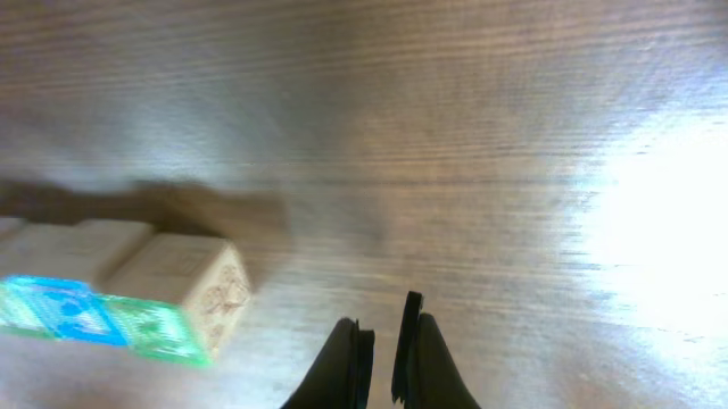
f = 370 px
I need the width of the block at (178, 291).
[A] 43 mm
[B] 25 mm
A
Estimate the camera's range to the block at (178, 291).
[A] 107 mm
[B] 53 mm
A
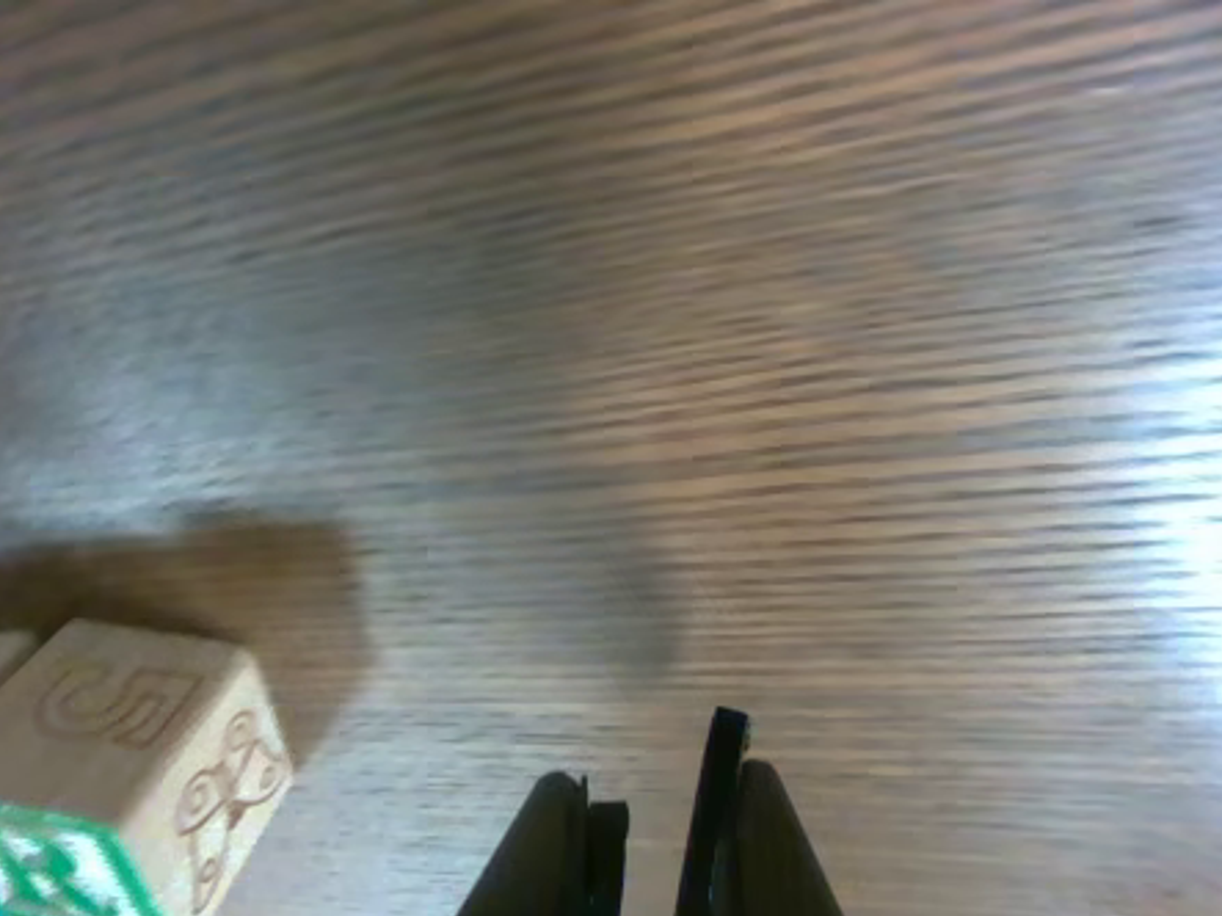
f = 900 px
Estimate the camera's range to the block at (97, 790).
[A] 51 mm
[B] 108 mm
B
